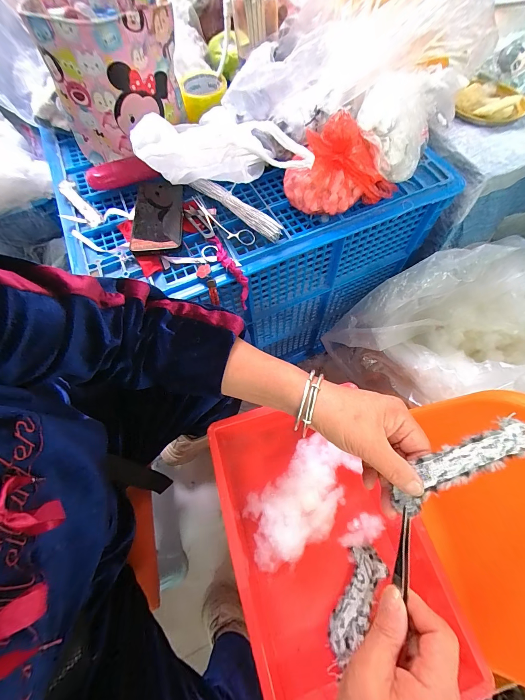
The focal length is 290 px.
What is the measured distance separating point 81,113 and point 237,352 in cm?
49.8

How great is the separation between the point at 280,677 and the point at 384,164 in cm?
73.8

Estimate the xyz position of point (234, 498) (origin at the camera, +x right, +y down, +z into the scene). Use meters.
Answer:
(-0.045, 0.240, 0.489)

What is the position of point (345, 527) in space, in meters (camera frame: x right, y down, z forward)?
(0.125, 0.268, 0.460)

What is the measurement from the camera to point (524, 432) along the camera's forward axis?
26.1 cm

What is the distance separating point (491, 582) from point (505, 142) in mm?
683

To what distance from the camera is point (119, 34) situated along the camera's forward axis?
0.40m

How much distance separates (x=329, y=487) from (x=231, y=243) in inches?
15.87

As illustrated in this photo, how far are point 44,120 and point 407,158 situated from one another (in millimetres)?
665

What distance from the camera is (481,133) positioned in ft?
1.74

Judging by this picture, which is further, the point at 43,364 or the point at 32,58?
the point at 32,58

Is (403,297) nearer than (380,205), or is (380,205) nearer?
(380,205)

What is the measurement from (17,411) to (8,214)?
0.79 meters

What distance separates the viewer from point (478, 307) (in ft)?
2.09

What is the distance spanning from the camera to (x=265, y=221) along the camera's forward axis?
0.45m

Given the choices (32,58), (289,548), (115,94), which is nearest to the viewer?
(289,548)

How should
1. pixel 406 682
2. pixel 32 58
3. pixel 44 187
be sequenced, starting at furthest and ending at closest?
pixel 44 187, pixel 32 58, pixel 406 682

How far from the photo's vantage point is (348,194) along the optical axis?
0.44m

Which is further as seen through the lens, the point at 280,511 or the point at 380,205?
the point at 380,205

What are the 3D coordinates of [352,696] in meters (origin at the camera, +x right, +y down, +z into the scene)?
(0.065, 0.247, 0.223)

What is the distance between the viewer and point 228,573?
0.72 metres

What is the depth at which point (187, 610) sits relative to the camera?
0.69 m

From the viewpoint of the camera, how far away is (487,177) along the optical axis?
1.638 ft
